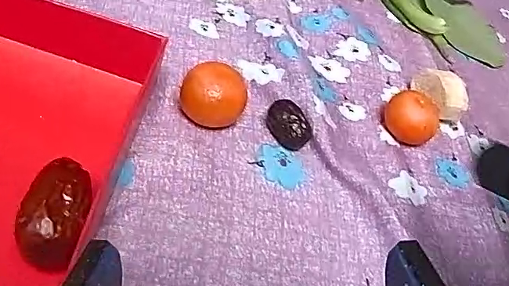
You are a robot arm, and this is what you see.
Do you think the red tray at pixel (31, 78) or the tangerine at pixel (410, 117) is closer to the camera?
The red tray.
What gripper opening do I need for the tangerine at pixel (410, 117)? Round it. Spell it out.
Three centimetres.
